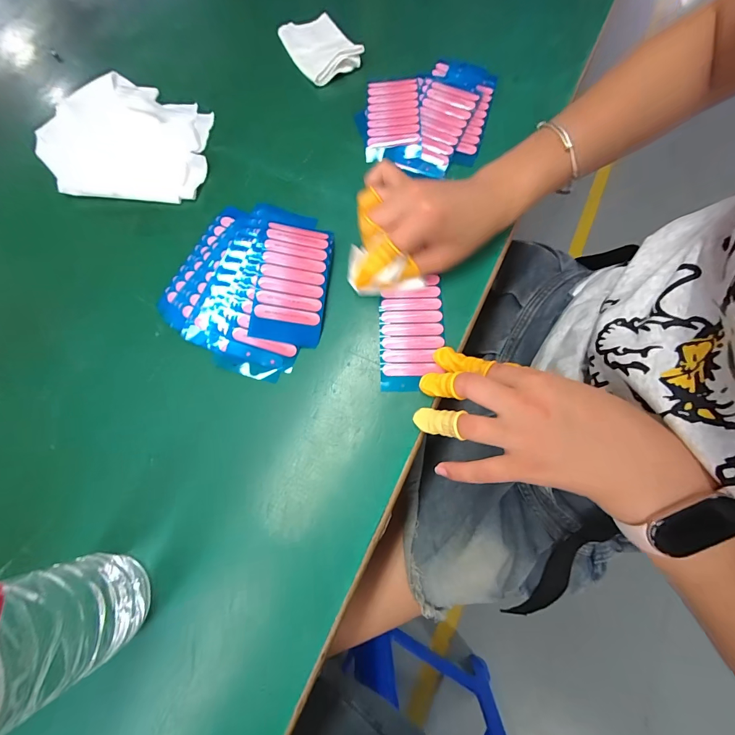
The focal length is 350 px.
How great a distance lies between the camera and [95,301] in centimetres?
31.0

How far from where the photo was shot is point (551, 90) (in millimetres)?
368

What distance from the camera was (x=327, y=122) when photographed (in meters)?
0.363

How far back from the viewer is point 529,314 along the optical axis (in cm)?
42.1

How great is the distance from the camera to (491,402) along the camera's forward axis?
0.756 feet

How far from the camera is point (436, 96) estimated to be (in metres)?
0.356

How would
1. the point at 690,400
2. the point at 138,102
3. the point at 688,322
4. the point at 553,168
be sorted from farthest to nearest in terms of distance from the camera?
1. the point at 138,102
2. the point at 553,168
3. the point at 688,322
4. the point at 690,400

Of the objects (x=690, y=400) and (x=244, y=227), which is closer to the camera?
(x=690, y=400)

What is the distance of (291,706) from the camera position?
222 millimetres

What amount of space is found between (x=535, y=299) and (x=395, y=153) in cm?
23.5

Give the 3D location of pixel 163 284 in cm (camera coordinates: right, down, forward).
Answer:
(-18.3, -7.5, 31.2)

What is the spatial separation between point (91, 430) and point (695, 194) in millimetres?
948

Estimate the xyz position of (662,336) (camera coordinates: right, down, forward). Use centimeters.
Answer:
(20.5, -2.1, 24.1)

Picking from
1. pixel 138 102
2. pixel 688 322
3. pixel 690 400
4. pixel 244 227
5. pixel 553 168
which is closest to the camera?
pixel 690 400

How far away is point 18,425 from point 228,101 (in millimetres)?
373

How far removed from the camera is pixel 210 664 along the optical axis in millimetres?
236

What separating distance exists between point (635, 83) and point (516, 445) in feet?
0.981

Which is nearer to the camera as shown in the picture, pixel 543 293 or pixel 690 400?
pixel 690 400

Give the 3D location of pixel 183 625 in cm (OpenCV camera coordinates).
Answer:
(-12.8, 18.0, 24.1)

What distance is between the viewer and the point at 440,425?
0.812ft

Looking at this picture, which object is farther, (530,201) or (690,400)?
(530,201)

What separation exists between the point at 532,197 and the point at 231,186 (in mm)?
276

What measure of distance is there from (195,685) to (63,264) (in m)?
0.367
